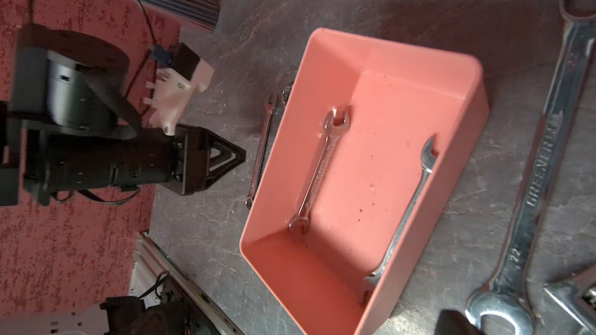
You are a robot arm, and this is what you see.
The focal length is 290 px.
What advance is still needed to bring the fingertips level with the short double-ended wrench at 320,171 (mm)? Use a full sentence.
The forward distance from the fingertips along the approach axis to the short double-ended wrench at 320,171 is 245mm.
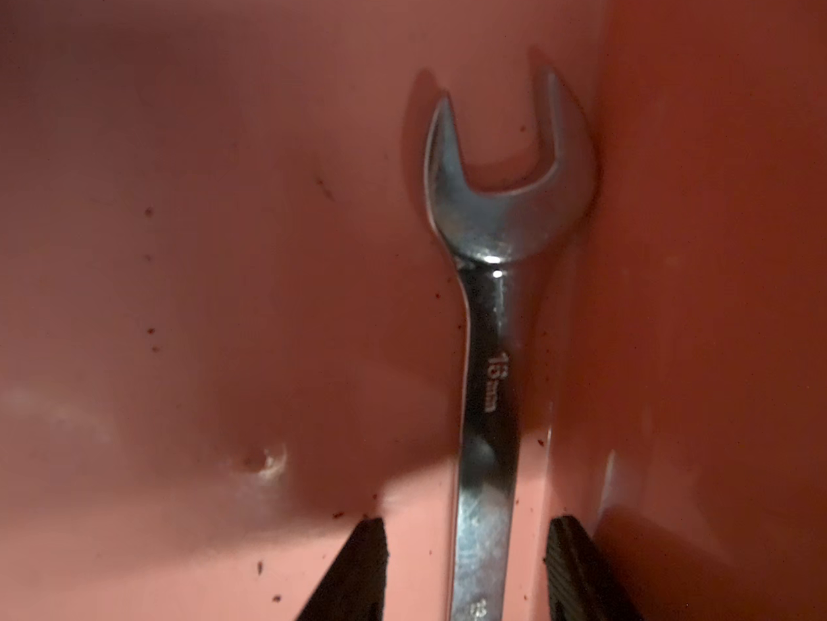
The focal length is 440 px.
What advance is still needed to bring the fingertips level with the wrench at 485,389 (mm)? Use a full sentence.
The forward distance from the fingertips along the approach axis to the wrench at 485,389 is 13mm.
